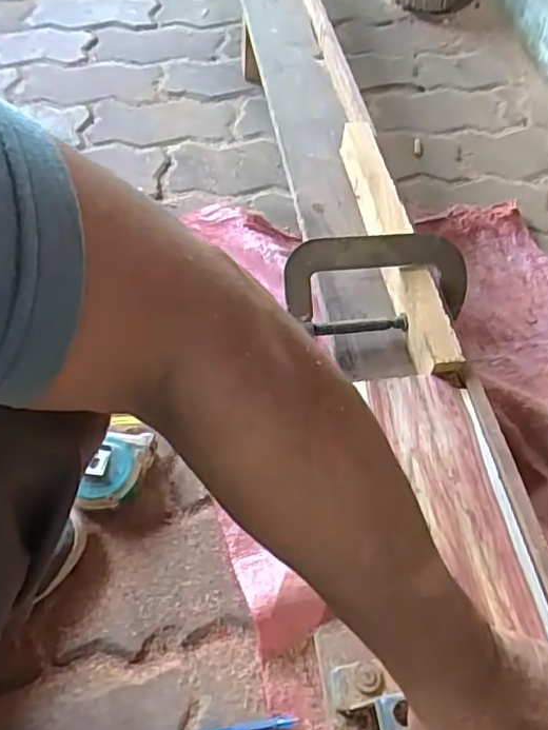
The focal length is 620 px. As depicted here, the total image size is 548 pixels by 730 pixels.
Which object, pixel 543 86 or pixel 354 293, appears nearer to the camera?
pixel 354 293

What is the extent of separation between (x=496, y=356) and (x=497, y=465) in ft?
0.844

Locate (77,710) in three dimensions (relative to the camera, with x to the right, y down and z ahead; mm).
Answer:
(-157, 277, 521)

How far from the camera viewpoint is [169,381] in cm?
21.7

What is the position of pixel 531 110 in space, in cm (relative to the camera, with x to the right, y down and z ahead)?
(43.7, -43.3, 102.3)

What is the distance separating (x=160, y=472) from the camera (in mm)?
628

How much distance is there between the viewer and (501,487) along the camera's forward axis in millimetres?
487

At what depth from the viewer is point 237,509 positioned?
0.918 feet

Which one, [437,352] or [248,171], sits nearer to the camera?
[437,352]

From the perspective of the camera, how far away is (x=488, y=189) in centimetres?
90.6

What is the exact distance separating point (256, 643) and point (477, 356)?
396 mm

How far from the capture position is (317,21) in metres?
0.917

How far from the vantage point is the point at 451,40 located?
3.807ft

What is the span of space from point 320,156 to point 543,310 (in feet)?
1.102

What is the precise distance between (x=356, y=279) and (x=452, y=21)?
84.9cm

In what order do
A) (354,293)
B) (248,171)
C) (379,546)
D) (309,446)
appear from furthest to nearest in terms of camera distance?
(248,171)
(354,293)
(379,546)
(309,446)

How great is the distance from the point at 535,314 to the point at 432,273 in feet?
0.793

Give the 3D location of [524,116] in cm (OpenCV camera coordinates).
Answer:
(42.1, -41.8, 101.5)

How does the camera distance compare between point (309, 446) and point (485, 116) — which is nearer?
point (309, 446)

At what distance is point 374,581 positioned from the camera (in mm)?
284

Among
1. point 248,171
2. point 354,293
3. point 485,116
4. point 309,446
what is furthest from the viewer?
point 485,116

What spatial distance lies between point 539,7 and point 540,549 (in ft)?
3.327

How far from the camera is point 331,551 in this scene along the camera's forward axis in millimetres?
274
